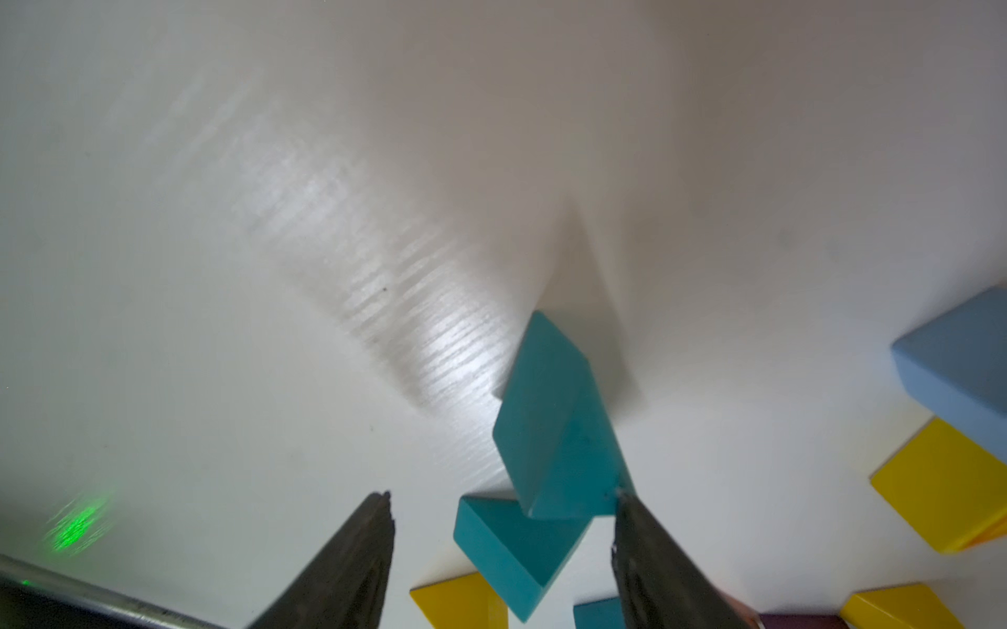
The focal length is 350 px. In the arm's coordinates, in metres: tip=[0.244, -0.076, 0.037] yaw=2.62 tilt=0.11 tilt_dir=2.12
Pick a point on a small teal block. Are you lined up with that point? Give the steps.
Small teal block: at (519, 551)
Going straight down, the gripper lands at: (494, 426)
Error right in the image ≈ 0.007 m
Error up in the image ≈ -0.039 m
Image right, in the arm's axes = (cos(yaw), sin(yaw)) = (cos(2.62), sin(2.62)) = (-0.867, 0.498)
Image up, in the arm's axes = (-sin(yaw), cos(yaw)) = (-0.498, -0.867)
Move = error right × image right + error up × image up = 0.007 × (-0.867, 0.498) + (-0.039) × (-0.498, -0.867) = (0.013, 0.037) m
Goal = tip + move = (0.244, -0.076) + (0.013, 0.037) = (0.257, -0.039) m
Distance to move = √(0.013² + 0.037²) = 0.039 m
Lined up (within 0.02 m)? 0.039 ≥ 0.02, so no
